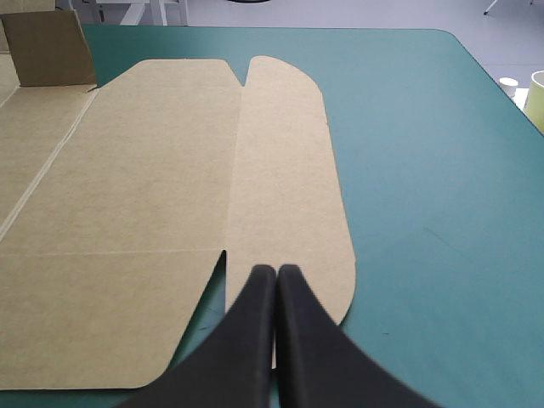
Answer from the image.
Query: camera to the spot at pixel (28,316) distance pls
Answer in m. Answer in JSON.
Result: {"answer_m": 0.281}
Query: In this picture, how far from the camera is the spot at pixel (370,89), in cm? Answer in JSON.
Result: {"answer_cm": 54.5}
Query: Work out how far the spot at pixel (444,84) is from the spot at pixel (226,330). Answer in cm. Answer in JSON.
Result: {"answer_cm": 55.6}
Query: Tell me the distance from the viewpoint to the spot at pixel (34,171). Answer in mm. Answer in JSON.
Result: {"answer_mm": 401}
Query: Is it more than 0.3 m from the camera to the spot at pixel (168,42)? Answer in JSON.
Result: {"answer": true}
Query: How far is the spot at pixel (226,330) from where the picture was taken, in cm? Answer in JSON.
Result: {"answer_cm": 8.3}
